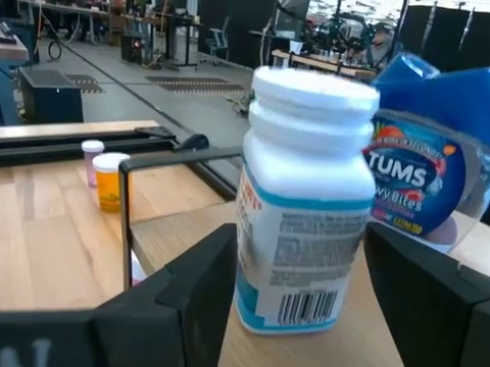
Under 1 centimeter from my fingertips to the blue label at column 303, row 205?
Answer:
No
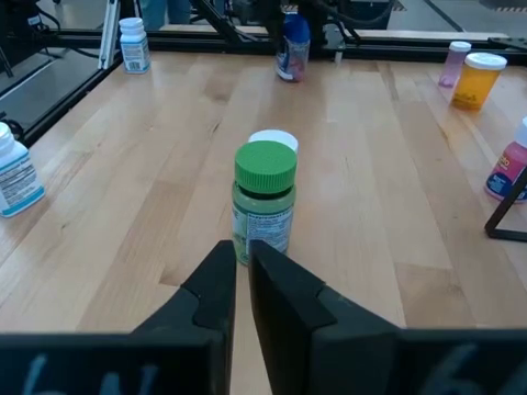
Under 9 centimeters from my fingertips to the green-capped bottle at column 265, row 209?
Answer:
No
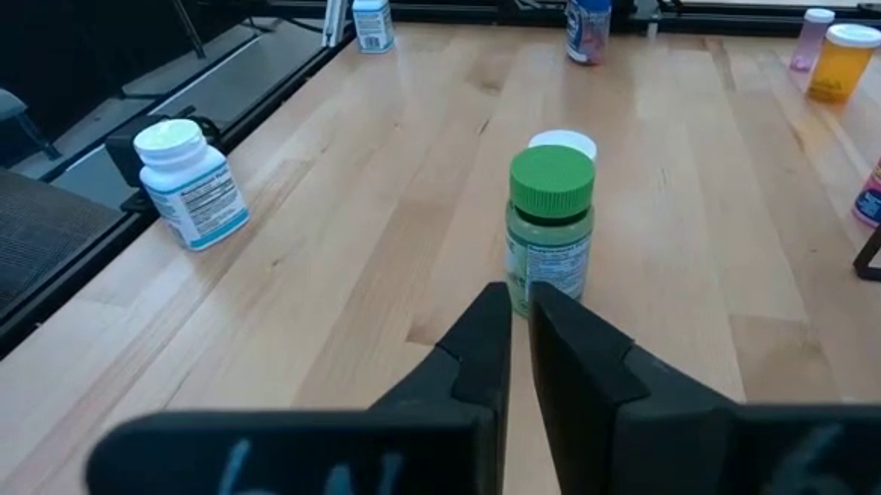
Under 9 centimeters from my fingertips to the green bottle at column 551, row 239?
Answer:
No
